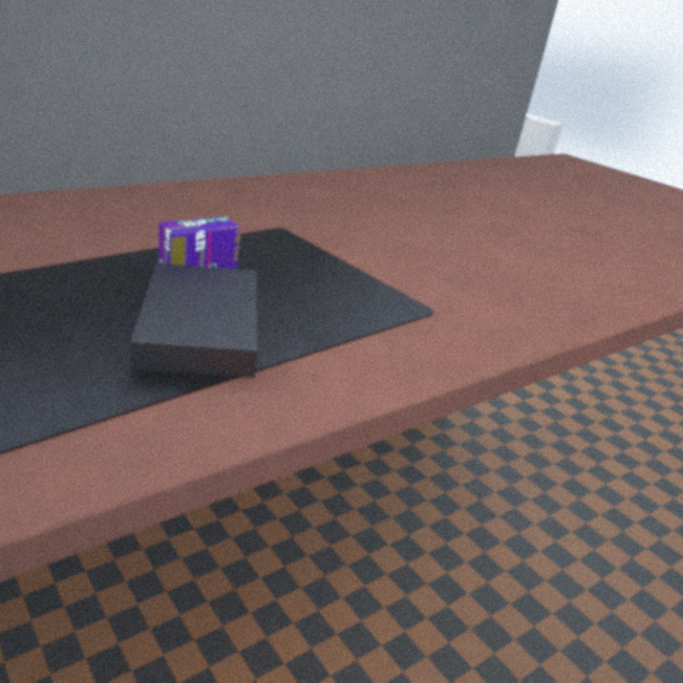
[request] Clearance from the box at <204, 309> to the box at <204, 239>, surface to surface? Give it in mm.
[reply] ~5 millimeters
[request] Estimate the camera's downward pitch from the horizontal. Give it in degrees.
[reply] ~29°
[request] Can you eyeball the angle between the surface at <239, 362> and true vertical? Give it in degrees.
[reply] ~0°
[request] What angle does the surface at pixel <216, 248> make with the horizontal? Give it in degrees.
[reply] ~90°
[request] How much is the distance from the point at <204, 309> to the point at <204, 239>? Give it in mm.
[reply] ~105 millimeters
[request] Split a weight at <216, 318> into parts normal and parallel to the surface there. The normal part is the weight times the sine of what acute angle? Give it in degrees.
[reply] ~90°
